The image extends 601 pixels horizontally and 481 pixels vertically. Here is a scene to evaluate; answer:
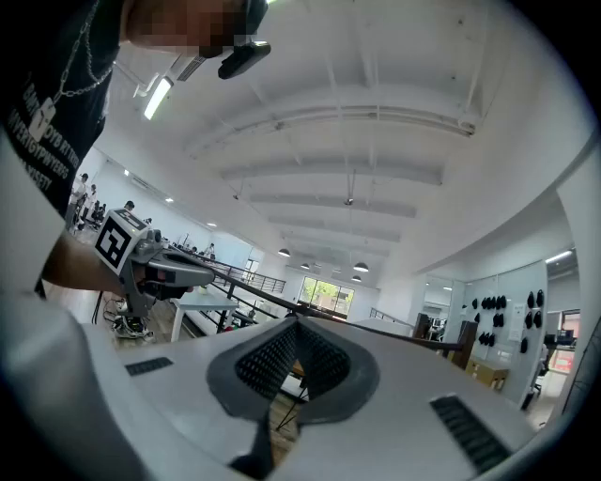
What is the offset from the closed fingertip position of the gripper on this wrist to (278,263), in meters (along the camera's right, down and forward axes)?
(-0.972, 0.769, 6.194)

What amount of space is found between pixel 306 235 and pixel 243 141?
4.378m

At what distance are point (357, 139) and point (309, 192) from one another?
2.065 meters

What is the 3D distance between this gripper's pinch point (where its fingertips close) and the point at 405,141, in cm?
273.3

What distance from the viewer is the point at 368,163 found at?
232.4 cm

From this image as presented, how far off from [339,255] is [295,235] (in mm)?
2256

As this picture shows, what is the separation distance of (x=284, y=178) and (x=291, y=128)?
1.678 metres

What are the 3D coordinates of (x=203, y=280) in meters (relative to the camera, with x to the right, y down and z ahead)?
(-0.142, 0.051, 0.182)

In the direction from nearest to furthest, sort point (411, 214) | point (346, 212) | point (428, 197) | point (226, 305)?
point (226, 305) < point (428, 197) < point (411, 214) < point (346, 212)

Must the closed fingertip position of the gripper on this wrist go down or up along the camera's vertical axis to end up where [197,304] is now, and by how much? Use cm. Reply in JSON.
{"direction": "down", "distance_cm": 52.6}

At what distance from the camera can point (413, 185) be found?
7.575ft

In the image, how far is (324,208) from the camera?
14.013ft

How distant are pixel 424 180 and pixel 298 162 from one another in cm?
249.2

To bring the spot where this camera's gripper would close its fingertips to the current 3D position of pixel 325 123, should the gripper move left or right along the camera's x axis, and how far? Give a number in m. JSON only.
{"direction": "right", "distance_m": 0.400}

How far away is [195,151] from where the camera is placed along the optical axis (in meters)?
2.792

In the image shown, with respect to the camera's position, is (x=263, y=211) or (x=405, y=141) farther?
(x=263, y=211)

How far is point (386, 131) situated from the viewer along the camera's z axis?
5.145 ft

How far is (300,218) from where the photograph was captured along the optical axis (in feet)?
17.879

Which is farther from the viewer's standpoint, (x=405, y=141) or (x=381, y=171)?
(x=381, y=171)

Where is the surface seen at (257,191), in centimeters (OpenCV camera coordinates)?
(-145.5, -185.5, 459.2)

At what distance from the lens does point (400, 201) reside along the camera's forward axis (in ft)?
9.618

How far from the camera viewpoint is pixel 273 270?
616.3 centimetres

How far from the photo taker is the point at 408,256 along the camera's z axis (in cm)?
329.2

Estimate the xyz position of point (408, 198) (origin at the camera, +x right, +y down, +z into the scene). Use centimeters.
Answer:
(250.3, -107.4, 272.4)

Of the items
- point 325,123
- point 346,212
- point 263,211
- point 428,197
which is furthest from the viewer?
point 263,211

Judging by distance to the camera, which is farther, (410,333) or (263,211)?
(263,211)

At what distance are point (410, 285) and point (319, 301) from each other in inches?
157.74
